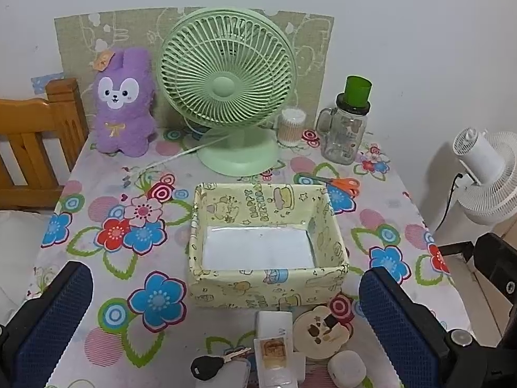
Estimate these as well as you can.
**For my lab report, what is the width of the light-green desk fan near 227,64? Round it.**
Around 21 cm, I'd say.

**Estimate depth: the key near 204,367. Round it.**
The camera is 32 cm from the key near 204,367.

